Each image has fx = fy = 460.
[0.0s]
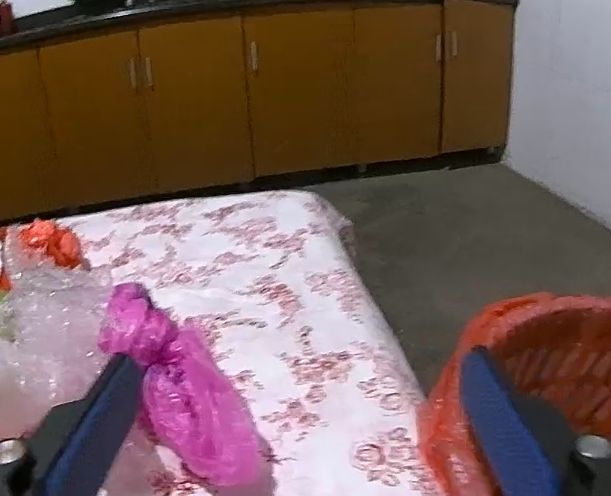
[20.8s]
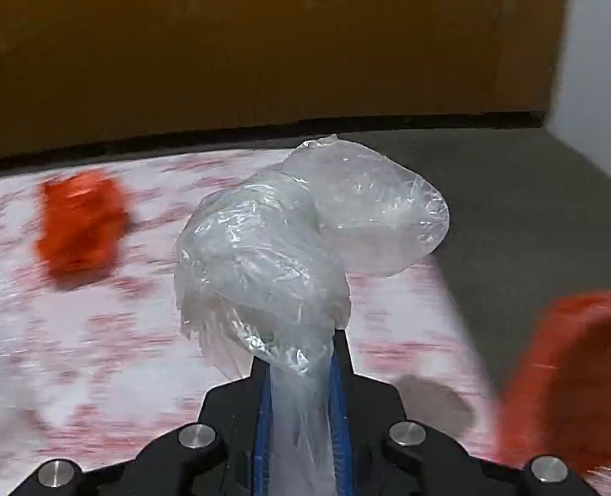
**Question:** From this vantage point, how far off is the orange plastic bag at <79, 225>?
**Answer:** 1.1 ft

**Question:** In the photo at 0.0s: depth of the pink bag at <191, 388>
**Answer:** 0.7 ft

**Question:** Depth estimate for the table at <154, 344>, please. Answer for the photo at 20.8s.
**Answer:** 0.9 ft

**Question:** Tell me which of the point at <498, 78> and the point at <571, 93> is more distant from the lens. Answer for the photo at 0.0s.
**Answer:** the point at <498, 78>

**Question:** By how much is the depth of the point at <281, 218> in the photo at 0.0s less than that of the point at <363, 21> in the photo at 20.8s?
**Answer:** 3.4 ft

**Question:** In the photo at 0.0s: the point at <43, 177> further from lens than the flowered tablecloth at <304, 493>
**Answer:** yes

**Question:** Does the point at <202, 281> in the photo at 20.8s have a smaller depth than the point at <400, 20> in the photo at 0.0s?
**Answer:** yes

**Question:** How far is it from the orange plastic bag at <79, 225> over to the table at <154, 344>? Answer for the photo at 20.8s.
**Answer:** 0.4 ft

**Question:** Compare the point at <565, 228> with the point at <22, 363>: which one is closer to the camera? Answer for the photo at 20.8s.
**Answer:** the point at <22, 363>

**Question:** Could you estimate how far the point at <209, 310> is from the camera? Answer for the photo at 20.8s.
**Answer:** 0.4 ft

